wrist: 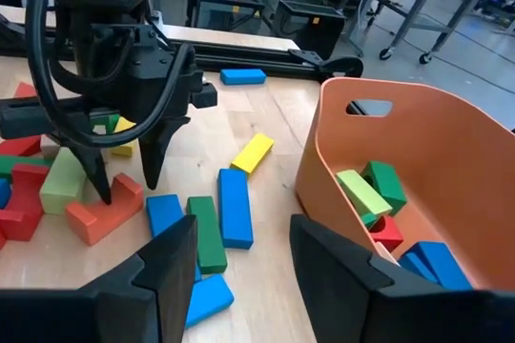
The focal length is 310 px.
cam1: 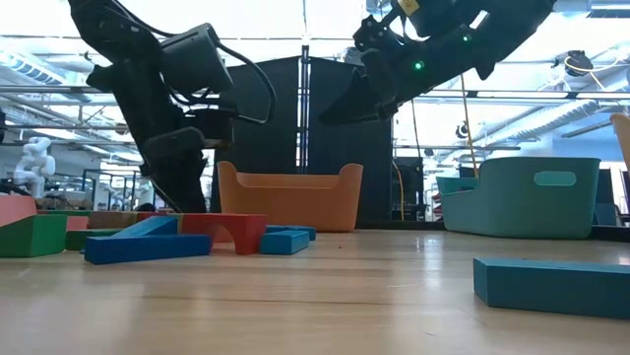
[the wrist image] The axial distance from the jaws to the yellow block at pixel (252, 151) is 0.251 metres.
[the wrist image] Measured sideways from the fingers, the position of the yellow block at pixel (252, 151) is 0.033 metres to the right.
